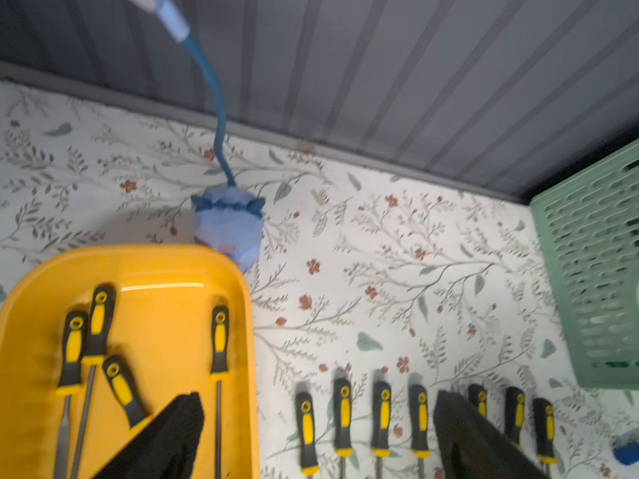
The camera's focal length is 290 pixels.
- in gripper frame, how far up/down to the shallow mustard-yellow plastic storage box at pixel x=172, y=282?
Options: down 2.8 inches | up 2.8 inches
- down 2.8 inches
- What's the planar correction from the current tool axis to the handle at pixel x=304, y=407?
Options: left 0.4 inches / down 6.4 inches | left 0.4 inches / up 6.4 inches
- left 0.4 inches / down 6.4 inches
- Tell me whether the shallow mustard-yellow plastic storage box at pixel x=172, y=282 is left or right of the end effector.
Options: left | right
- left
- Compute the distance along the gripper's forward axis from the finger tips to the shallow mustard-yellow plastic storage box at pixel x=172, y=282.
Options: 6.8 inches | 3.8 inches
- 6.8 inches
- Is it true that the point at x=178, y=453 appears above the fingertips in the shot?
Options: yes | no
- no
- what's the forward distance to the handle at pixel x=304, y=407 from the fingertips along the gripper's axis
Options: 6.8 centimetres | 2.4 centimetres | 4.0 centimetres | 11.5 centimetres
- 11.5 centimetres
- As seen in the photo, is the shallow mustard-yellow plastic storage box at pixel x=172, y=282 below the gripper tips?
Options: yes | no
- no
